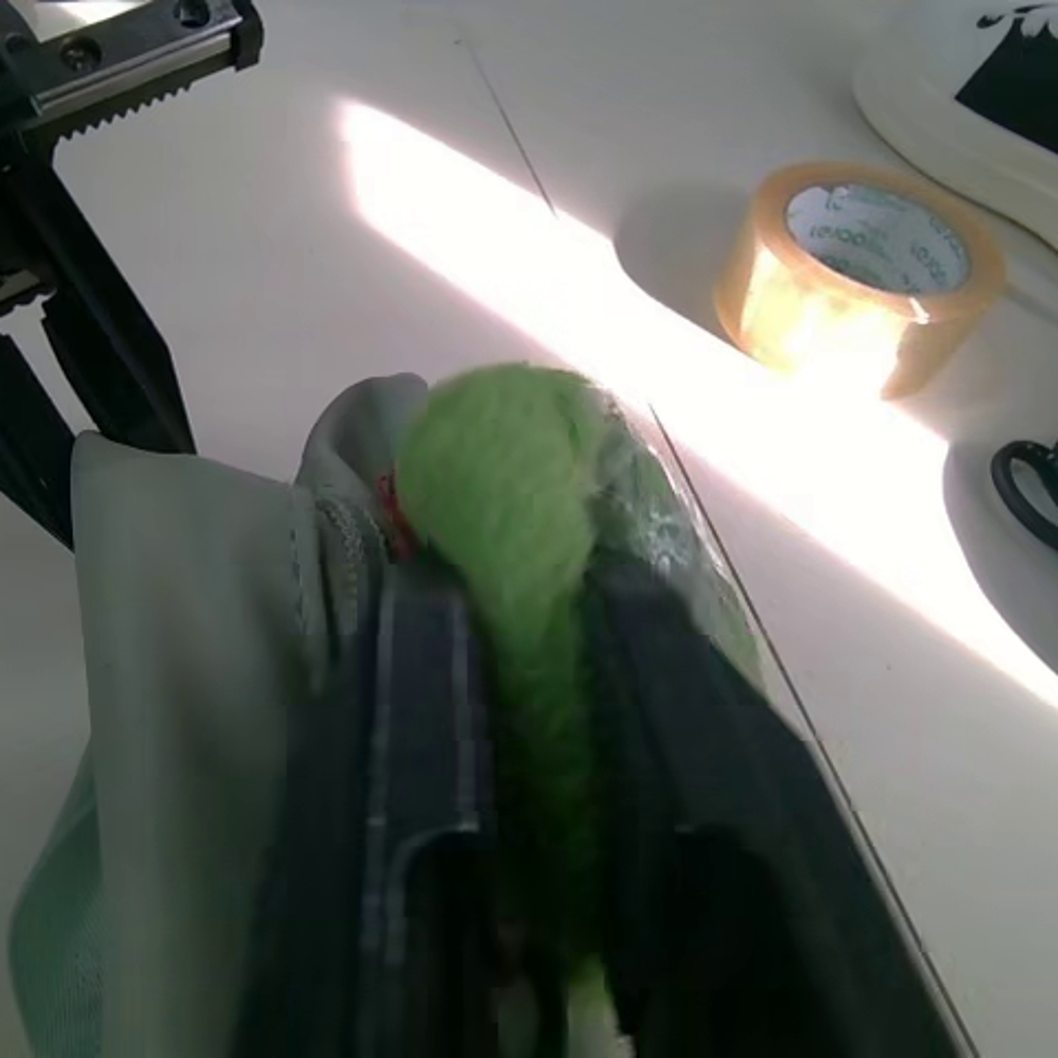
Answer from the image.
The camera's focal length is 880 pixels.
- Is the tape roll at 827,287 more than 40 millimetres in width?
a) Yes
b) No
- a
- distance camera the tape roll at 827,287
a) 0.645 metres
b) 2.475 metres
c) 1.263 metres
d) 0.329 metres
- d
